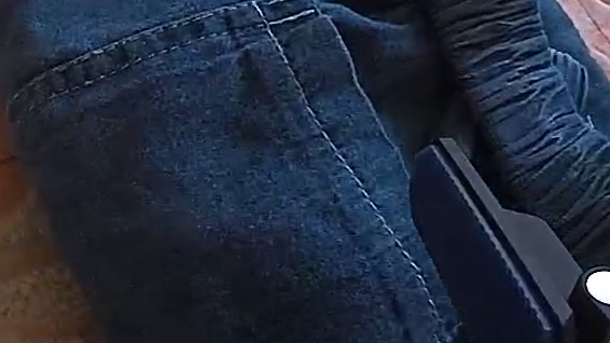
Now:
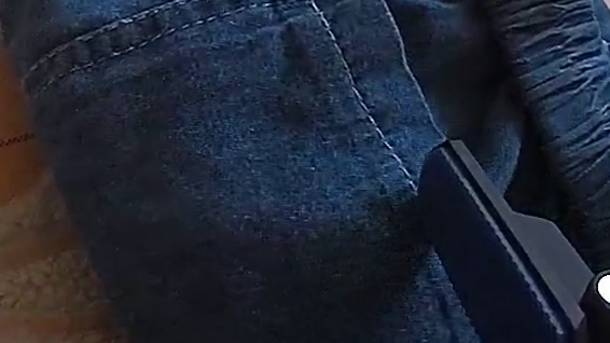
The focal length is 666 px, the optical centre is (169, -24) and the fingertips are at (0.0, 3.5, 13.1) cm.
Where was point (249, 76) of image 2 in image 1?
[209, 99]
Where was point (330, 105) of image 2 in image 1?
[285, 123]
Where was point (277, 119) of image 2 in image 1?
[236, 137]
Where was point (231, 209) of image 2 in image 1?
[195, 220]
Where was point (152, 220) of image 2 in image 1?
[125, 232]
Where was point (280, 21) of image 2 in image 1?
[238, 47]
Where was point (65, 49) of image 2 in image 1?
[43, 78]
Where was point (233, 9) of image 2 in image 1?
[194, 38]
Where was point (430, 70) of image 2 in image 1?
[381, 87]
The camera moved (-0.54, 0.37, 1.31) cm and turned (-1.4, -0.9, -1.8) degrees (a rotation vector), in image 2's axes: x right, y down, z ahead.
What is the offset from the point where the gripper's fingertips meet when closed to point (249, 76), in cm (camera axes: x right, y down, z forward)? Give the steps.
Same point in image 1: (209, 99)
Lens distortion: small
With the camera's turn undone = (209, 99) rotated by (1.4, 0.9, 1.8) degrees = (216, 84)
Shift in x = 216 - 249 = -33 px
Pixels from centre = 216 - 169 = 47 px
Depth = (focal length * move right - pixels from centre * move ahead) / shift = (666 * (-0.54) - 47 * 1.31) / (-33) = (-359.64 - 61.57) / (-33) = -421.21 / (-33) = 12.8 cm
Right of the camera = (x - centre x) * depth / focal length = (249 - 169) * 12.8 / 666 = 1.5 cm
Down from the camera = (y - centre y) * depth / focal length = (76 - (-24)) * 12.8 / 666 = 1.9 cm
Offset = (right, down, depth) - fingertips = (1.5, 1.9, 12.8) - (0.0, 3.5, 13.1) = (1.5, -1.6, -0.3) cm
Would the fingertips close on that exact spot? maybe
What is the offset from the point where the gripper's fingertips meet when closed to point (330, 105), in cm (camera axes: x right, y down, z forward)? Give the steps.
Same point in image 1: (285, 123)
Lens distortion: small
With the camera's turn undone = (285, 123) rotated by (1.4, 0.9, 1.8) degrees = (291, 110)
Shift in x = 291 - 330 = -39 px
Pixels from centre = 291 - 169 = 122 px
Depth = (focal length * move right - pixels from centre * move ahead) / shift = (666 * (-0.54) - 122 * 1.31) / (-39) = (-359.64 - 159.82) / (-39) = -519.46 / (-39) = 13.3 cm
Right of the camera: about 3.3 cm
Down from the camera: about 2.7 cm
Offset = (right, down, depth) - fingertips = (3.3, 2.7, 13.3) - (0.0, 3.5, 13.1) = (3.3, -0.8, 0.2) cm
Would the fingertips close on that exact spot? maybe
